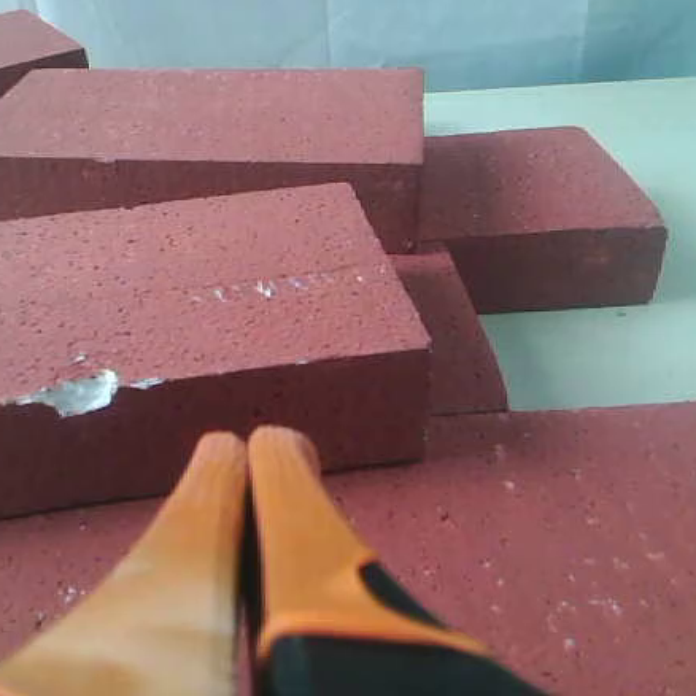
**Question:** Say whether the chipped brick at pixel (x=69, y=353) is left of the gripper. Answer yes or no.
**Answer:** Yes

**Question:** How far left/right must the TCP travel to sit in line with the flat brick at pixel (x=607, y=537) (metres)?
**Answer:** 0.111 m right

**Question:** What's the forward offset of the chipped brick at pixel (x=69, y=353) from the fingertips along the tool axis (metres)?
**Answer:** 0.127 m

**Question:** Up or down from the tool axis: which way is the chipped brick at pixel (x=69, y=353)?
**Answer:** Down

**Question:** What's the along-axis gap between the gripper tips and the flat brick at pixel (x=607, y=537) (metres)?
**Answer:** 0.100 m

